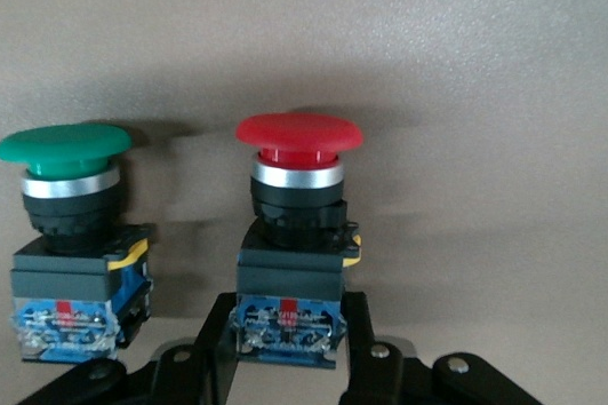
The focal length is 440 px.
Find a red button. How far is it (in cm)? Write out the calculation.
Location: (298, 136)
Edge pixels: (242, 141), (361, 141)
Apparent span = 361 - 242 = 119 px
True span ~ 3.8 cm
Distance = focal length * true span / apparent span = 440 * 3.8 / 119 = 14.1 cm
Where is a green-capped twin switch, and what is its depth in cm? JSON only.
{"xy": [64, 143], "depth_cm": 13.9}
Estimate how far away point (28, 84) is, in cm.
16.3
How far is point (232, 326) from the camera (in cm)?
14.4
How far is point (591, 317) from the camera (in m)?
0.167
